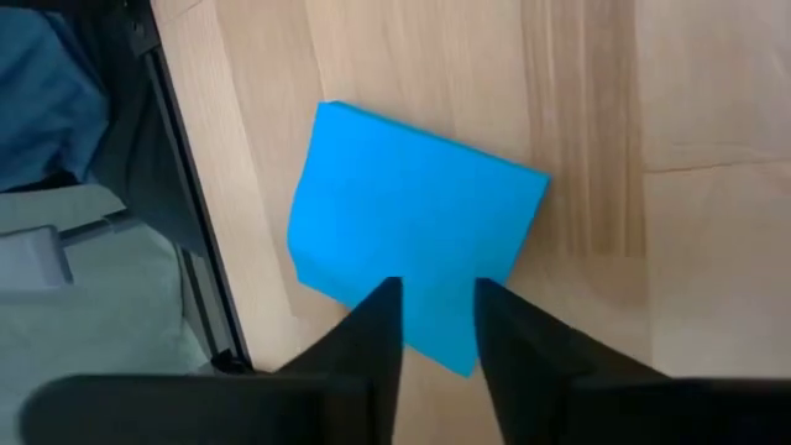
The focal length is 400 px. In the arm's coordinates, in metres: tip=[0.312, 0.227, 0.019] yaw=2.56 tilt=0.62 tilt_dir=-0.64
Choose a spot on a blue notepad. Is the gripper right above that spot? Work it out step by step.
Blue notepad: pixel (414, 228)
Where the gripper would land: (456, 275)
Offset right in the image ≈ -0.014 m
Offset up in the image ≈ 0.012 m
Image right, in the arm's axes = (cos(yaw), sin(yaw)) = (cos(2.56), sin(2.56)) = (-0.836, 0.549)
Image up, in the arm's axes = (-sin(yaw), cos(yaw)) = (-0.549, -0.836)
Move = offset right × image right + offset up × image up = -0.014 × (-0.836, 0.549) + 0.012 × (-0.549, -0.836) = (0.005, -0.018) m
Target = tip + move = (0.312, 0.227) + (0.005, -0.018) = (0.317, 0.209) m
Distance to move = √(0.005² + (-0.018)²) = 0.019 m
Lined up (within 0.02 m)? 0.019 < 0.02, so yes
